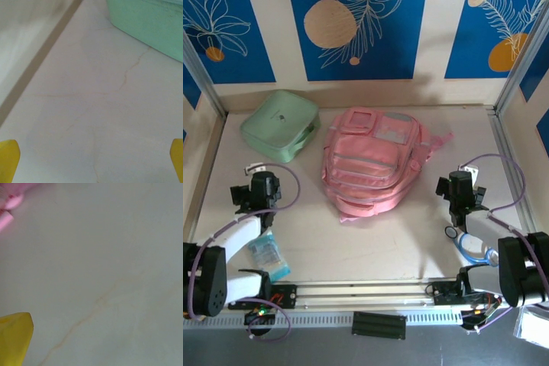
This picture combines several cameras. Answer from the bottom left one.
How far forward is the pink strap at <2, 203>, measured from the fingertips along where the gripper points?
Around 12.4cm

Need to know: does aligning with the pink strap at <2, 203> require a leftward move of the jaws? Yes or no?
Yes

